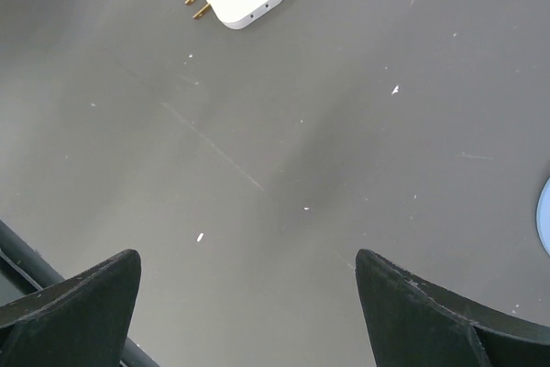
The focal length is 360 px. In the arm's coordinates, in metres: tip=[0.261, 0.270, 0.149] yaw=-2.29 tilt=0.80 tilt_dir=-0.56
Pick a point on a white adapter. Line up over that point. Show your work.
White adapter: pixel (236, 4)
Where the gripper would land: (278, 219)
Offset right in the image ≈ -0.029 m
Offset up in the image ≈ 0.155 m
Image right, in the arm's axes = (cos(yaw), sin(yaw)) = (cos(-2.29), sin(-2.29)) = (-0.659, -0.752)
Image up, in the arm's axes = (-sin(yaw), cos(yaw)) = (0.752, -0.659)
Move = offset right × image right + offset up × image up = -0.029 × (-0.659, -0.752) + 0.155 × (0.752, -0.659) = (0.136, -0.080) m
Target = tip + move = (0.261, 0.270) + (0.136, -0.080) = (0.397, 0.190) m
Length of the move = √(0.136² + (-0.080)²) = 0.158 m
Lined up before moving (within 0.02 m)? 0.158 ≥ 0.02, so no
